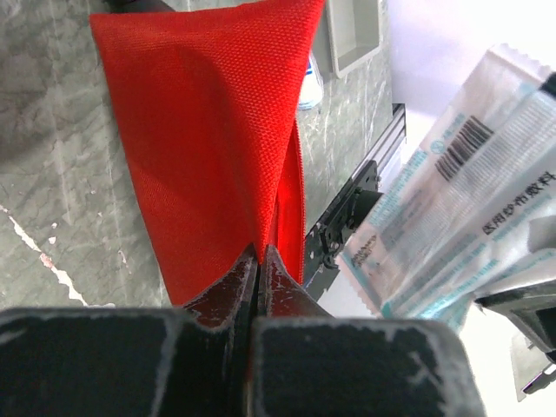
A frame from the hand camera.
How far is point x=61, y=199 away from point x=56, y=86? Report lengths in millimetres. 62 mm
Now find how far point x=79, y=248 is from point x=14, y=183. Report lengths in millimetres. 52 mm
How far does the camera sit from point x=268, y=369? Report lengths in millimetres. 31 mm
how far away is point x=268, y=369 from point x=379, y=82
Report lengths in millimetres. 614 mm
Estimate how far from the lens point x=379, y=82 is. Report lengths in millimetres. 573 mm
